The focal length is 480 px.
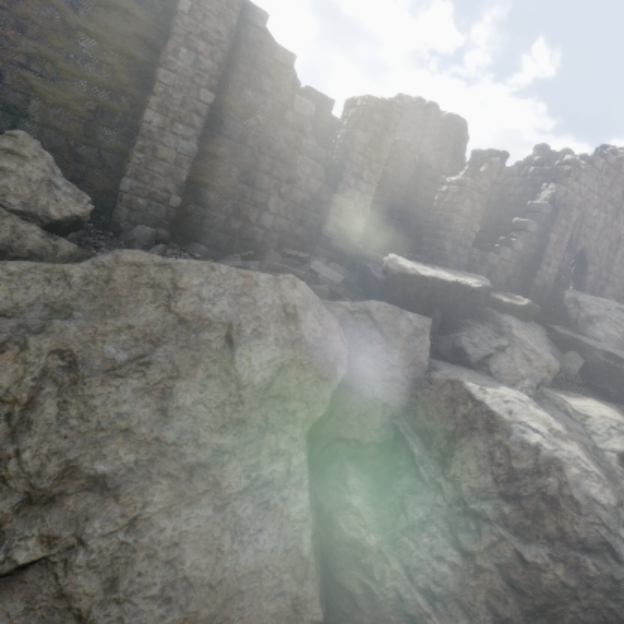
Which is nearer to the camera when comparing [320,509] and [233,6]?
[320,509]

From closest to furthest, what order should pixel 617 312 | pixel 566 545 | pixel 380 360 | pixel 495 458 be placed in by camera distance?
pixel 566 545 < pixel 495 458 < pixel 380 360 < pixel 617 312

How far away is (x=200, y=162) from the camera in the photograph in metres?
12.3

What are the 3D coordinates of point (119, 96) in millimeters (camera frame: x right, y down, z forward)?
(-4355, -4976, 11254)

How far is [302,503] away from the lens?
8098 mm

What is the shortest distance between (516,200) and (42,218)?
18.7 meters

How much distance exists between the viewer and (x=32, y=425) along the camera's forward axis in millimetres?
7251

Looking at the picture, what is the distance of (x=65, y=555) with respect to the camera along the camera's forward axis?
701 cm

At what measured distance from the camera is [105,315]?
26.5 ft

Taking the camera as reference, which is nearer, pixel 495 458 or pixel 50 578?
pixel 50 578

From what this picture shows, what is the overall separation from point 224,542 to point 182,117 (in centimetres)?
922

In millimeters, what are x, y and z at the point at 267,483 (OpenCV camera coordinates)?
(-658, 2728, 8017)

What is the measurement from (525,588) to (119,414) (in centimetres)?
681

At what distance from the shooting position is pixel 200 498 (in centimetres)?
764

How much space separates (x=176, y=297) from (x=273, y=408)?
2517mm

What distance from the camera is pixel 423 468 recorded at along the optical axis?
30.1ft

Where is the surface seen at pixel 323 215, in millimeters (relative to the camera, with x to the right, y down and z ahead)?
(399, -2933, 14245)

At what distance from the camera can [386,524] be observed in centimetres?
860

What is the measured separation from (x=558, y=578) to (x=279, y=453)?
474 cm

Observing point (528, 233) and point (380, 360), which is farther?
point (528, 233)

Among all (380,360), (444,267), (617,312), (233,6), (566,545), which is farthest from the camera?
(617,312)

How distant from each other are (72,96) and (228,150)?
3554mm

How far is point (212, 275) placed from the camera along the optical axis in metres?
8.77
